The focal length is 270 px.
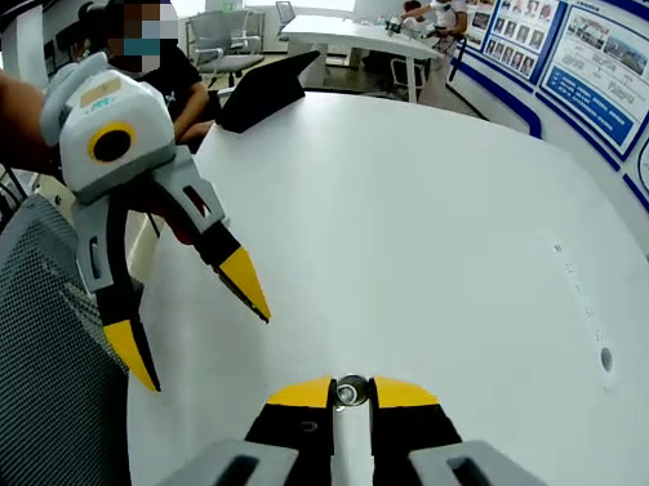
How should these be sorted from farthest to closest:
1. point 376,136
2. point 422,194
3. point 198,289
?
point 376,136, point 422,194, point 198,289

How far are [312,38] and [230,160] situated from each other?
1.67 m

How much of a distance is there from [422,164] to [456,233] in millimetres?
155

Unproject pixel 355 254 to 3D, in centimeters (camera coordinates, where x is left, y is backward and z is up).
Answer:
(-3.3, -29.3, -1.3)

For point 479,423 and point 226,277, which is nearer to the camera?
point 226,277

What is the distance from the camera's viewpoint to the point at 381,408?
75 mm

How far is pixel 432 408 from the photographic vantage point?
2.78 inches

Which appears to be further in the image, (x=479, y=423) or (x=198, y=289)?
(x=198, y=289)

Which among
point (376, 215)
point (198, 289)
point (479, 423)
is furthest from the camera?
point (376, 215)

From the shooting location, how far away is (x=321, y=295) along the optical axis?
25.9 cm

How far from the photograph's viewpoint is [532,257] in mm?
316

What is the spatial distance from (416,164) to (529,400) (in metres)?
0.38

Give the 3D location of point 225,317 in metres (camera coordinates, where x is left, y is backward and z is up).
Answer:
(0.094, -0.236, -0.069)

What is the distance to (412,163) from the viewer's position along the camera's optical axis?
0.42 meters

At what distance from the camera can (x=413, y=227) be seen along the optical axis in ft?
1.07

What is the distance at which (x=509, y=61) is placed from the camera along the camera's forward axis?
6.460 feet

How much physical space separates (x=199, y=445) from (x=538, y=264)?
18.22 inches

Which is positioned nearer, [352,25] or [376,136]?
[376,136]

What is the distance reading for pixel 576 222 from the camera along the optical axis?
1.295 ft

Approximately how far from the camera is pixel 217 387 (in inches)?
7.64

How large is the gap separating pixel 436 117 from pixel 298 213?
18.73 inches

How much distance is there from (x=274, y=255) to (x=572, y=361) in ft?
1.29

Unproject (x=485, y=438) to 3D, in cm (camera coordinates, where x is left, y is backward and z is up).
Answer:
(-14.3, -16.9, -18.2)
